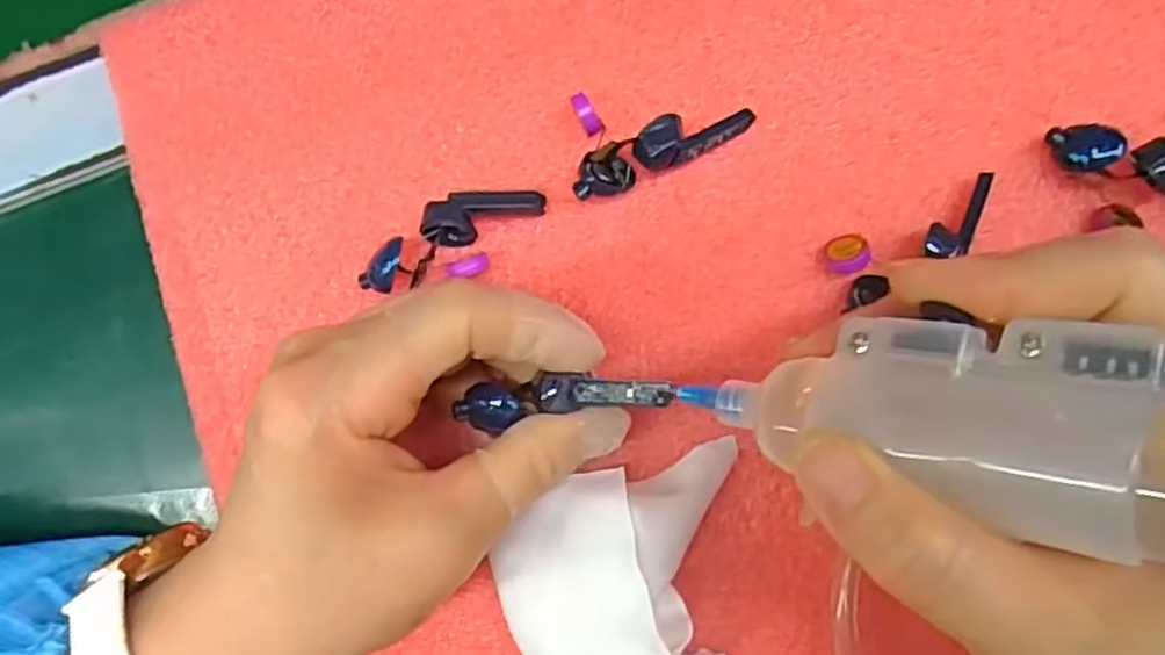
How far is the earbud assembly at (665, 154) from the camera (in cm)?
22.6
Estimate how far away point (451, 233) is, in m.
0.222
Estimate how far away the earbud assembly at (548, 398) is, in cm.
20.4
